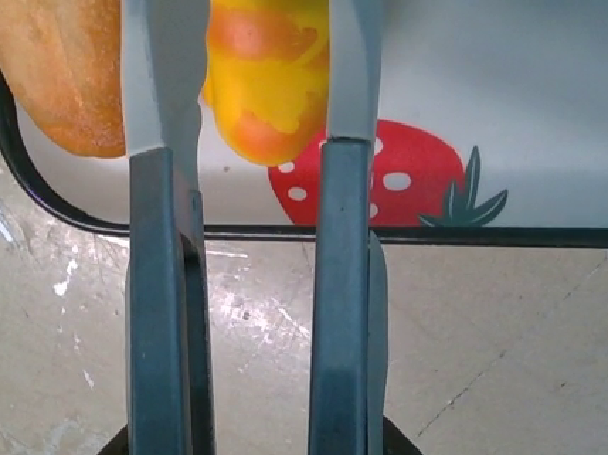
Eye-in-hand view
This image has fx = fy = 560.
need distance the spot at column 101, row 175 to the spot at column 442, row 292
(in cm) -> 13.7 centimeters
Could you figure out which of the spot at column 149, row 265 and the spot at column 305, row 272 is farther away? -> The spot at column 305, row 272
the camera and the spot at column 124, row 438 more than 6 centimeters apart? Answer yes or no. -> Yes
Next, the distance between the spot at column 508, row 72 and the spot at column 305, row 272. (in cm) -> 9.8 centimeters
Which one is more distant from the lens: the spot at column 508, row 72 or the spot at column 427, row 321? -> The spot at column 427, row 321
Distance from the spot at column 149, row 265 to the spot at column 427, row 321? (in cm) -> 15.7 centimeters
Please tell me the depth of the spot at column 442, row 292 as seen from the camera. (in cm) -> 21.4 centimeters
distance from camera to the spot at column 101, row 175? (in cm) -> 20.7 centimeters
